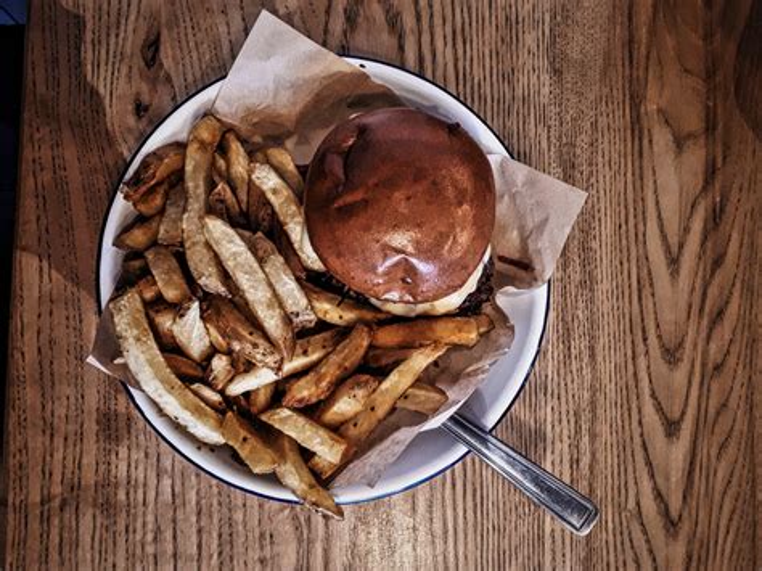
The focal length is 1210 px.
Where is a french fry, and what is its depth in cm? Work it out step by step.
Position in the image: (198, 203)
Edge pixels: (198, 121), (206, 290)
Span in the image = sqrt((206 - 198)^2 + (290 - 121)^2) = 169 px
Real span ≈ 8.8 cm
Distance = focal length * real span / span in the image = 1210 * 8.8 / 169 = 63.0 cm
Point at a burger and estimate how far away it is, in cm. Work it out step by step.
Position in the image: (404, 213)
Edge pixels: (352, 118), (457, 312)
Span in the image = sqrt((457 - 352)^2 + (312 - 118)^2) = 221 px
Real span ≈ 11.1 cm
Distance = focal length * real span / span in the image = 1210 * 11.1 / 221 = 60.8 cm
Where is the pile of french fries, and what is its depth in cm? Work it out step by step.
Position in the image: (258, 316)
Edge pixels: (142, 161), (360, 447)
Span in the image = sqrt((360 - 142)^2 + (447 - 161)^2) = 360 px
Real span ≈ 18.7 cm
Distance = focal length * real span / span in the image = 1210 * 18.7 / 360 = 62.9 cm
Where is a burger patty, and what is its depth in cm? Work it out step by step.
Position in the image: (463, 308)
Edge pixels: (309, 280), (494, 291)
Span in the image = sqrt((494 - 309)^2 + (291 - 280)^2) = 185 px
Real span ≈ 10.0 cm
Distance = focal length * real span / span in the image = 1210 * 10.0 / 185 = 65.4 cm
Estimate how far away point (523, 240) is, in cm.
66.9
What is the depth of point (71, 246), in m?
0.68
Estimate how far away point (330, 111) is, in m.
0.68
